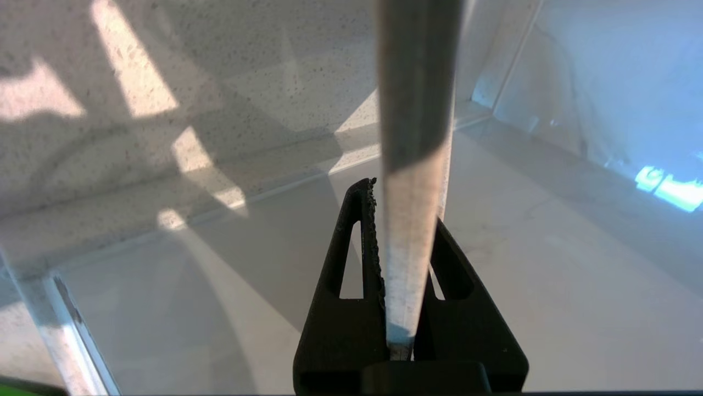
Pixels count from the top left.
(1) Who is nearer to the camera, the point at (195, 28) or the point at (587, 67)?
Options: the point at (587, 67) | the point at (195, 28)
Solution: the point at (195, 28)
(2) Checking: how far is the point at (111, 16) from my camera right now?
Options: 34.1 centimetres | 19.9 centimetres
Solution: 19.9 centimetres
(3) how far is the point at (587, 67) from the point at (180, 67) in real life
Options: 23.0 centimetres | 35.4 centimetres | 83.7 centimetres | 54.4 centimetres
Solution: 54.4 centimetres
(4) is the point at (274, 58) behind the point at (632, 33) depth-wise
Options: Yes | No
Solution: No
